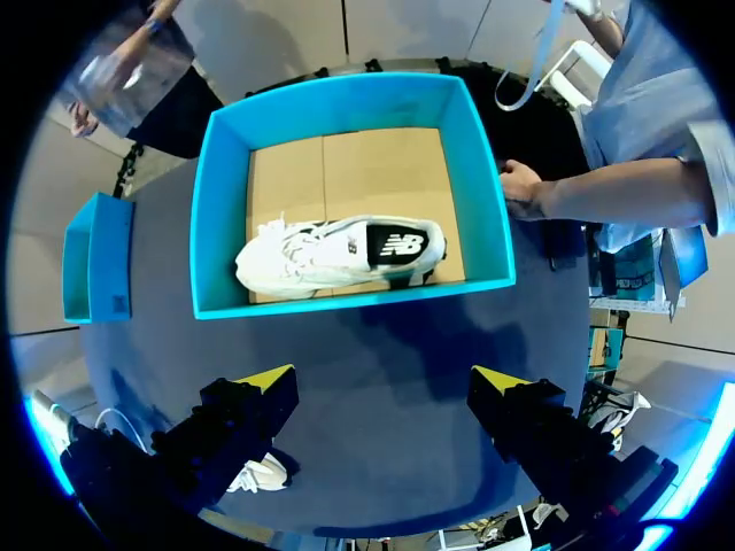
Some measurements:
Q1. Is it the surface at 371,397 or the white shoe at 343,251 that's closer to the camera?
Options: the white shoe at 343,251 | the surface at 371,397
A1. the white shoe at 343,251

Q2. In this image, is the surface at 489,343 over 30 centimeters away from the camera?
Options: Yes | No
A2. Yes

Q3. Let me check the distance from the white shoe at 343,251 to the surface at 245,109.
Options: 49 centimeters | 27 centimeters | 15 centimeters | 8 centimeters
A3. 27 centimeters

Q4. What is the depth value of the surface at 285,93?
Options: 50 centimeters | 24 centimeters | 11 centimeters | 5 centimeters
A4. 24 centimeters

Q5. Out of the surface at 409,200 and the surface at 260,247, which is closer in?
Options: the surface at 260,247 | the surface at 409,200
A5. the surface at 260,247

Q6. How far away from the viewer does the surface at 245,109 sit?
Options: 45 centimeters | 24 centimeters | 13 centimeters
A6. 24 centimeters

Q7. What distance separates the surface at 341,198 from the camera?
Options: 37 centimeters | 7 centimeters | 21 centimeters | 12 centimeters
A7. 37 centimeters

